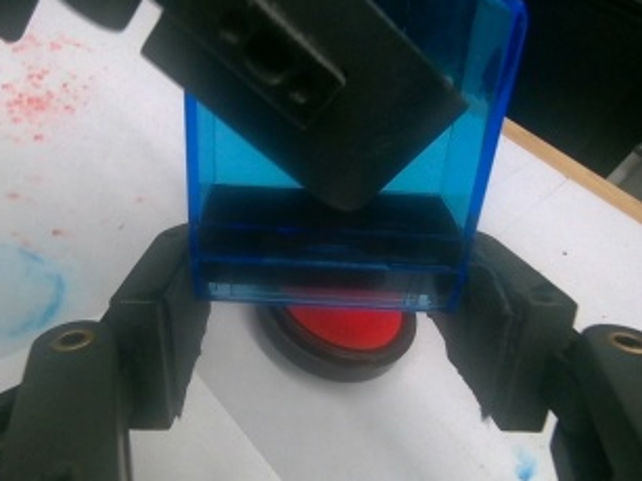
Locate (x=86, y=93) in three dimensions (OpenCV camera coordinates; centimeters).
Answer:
(-13.9, -8.7, 25.8)

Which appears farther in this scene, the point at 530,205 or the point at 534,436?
the point at 530,205

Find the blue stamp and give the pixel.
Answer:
(438, 168)

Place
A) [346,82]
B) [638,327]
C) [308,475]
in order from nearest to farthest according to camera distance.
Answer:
1. [346,82]
2. [308,475]
3. [638,327]

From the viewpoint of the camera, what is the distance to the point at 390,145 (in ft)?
0.207

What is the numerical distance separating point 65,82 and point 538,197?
1.069 feet

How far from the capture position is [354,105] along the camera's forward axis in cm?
6.3

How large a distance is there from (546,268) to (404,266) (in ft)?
0.754

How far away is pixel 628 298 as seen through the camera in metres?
0.284

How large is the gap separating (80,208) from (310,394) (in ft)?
0.424

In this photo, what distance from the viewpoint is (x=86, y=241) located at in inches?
7.26

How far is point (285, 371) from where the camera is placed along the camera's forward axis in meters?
0.173

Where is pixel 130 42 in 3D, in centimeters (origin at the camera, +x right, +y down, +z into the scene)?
(-13.8, -14.3, 31.9)

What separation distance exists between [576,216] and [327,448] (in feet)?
0.887

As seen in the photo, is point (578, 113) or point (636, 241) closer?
point (636, 241)

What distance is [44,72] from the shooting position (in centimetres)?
26.0

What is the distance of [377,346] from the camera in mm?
180

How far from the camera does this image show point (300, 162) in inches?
2.39
